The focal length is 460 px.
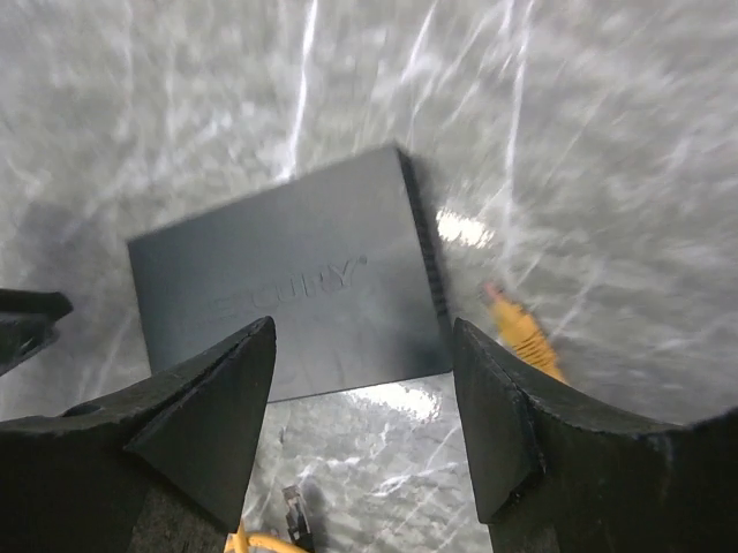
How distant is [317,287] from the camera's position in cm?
20.6

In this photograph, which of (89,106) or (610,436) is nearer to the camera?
(610,436)

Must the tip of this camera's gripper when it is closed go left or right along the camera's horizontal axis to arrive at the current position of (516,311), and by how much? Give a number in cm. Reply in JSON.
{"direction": "right", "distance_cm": 6.5}

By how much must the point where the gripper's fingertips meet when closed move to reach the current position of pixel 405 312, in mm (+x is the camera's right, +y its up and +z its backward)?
(17, 2, -42)

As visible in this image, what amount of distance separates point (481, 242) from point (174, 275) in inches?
6.08

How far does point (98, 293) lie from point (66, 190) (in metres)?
0.07

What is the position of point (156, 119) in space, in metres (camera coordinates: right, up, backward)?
(-0.132, 0.093, -0.269)

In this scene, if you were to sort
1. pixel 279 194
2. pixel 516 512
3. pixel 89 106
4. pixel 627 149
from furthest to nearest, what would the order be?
pixel 89 106 → pixel 279 194 → pixel 627 149 → pixel 516 512

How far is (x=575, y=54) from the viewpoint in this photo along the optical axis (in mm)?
189

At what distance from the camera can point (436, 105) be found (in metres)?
0.21

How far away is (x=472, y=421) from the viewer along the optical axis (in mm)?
115

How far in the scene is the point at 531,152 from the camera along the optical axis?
0.20 meters

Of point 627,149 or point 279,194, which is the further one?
point 279,194

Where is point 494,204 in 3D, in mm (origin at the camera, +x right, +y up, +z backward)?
(52, 31, -201)

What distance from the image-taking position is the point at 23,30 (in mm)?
309

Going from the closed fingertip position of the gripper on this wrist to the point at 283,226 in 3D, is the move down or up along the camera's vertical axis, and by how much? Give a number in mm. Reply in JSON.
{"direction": "up", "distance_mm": 41}

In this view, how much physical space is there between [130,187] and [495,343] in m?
0.25

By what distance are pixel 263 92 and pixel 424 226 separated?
0.386ft

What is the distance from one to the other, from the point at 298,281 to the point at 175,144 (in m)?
0.13

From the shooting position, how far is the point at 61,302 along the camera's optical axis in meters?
0.27

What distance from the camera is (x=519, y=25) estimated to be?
197 millimetres

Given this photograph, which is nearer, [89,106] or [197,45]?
[197,45]

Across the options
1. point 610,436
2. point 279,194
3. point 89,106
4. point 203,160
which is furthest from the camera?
point 89,106

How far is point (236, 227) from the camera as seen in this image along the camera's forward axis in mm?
220

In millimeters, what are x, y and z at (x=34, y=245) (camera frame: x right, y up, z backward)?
(-236, 19, -309)

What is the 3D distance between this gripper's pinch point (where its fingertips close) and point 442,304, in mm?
58

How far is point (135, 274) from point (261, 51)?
0.14 m
